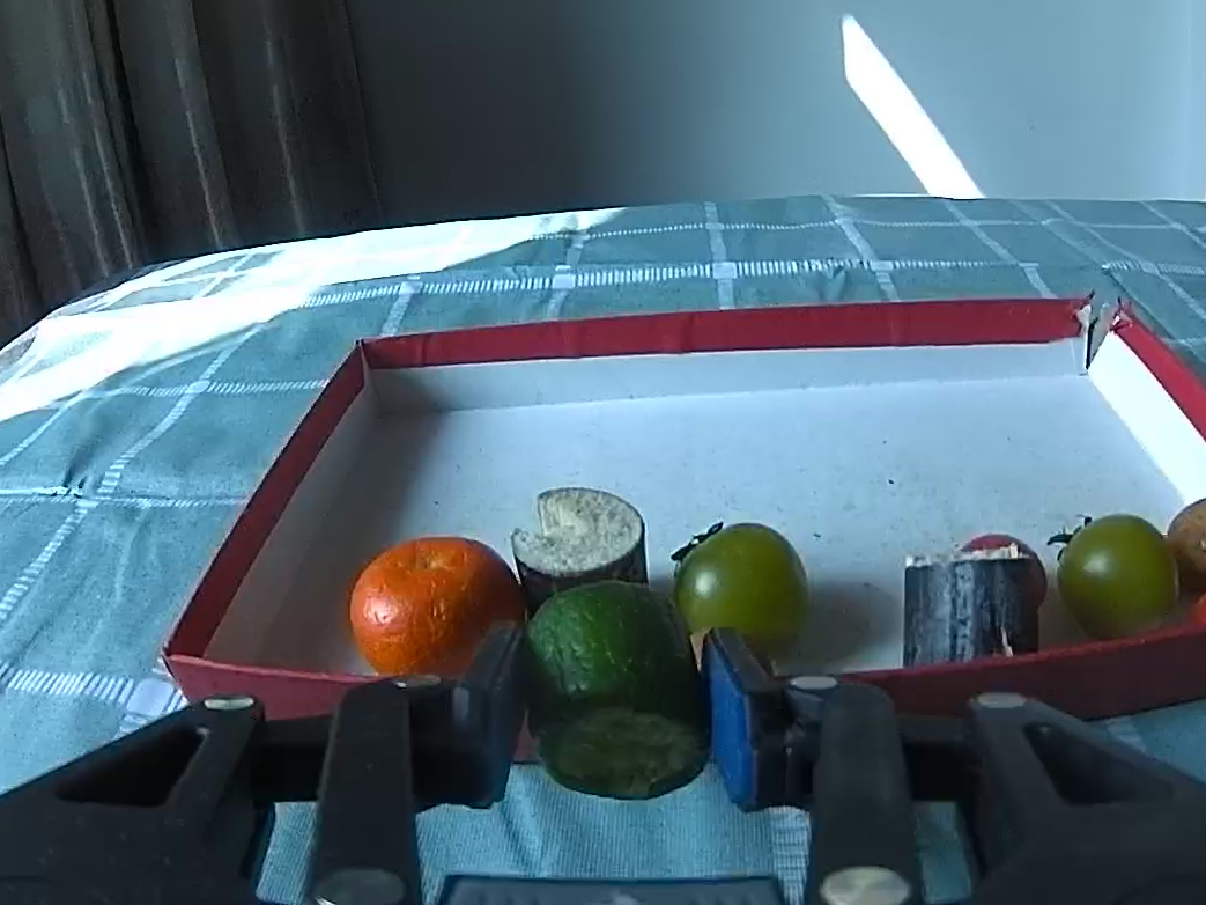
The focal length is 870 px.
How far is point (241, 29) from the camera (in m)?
1.012
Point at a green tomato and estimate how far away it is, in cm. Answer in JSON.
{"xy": [1116, 576], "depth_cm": 19.6}
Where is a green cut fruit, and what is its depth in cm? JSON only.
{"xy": [615, 712], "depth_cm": 12.7}
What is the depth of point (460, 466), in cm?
31.5
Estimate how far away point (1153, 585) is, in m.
0.192
